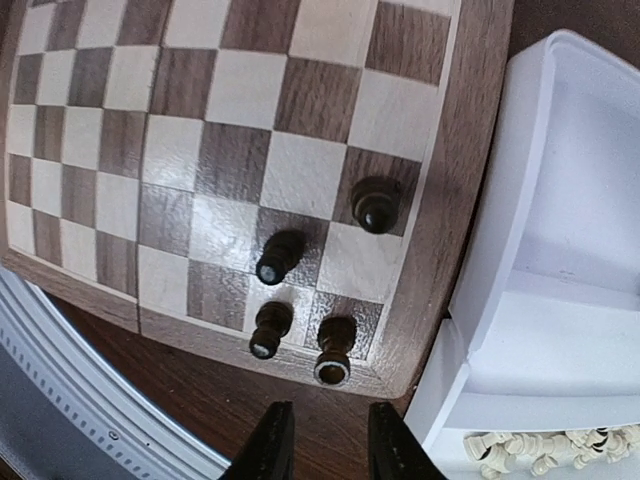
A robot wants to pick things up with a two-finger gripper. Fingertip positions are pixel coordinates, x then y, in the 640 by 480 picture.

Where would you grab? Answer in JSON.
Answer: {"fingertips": [[313, 361], [363, 321]]}

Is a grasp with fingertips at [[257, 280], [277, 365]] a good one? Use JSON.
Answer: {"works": true}

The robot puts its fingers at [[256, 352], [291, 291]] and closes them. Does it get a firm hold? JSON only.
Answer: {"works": true}

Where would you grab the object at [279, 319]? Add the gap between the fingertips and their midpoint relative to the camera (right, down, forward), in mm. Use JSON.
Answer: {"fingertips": [[257, 278], [286, 367]], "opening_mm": 45, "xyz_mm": [-23, 38, 143]}

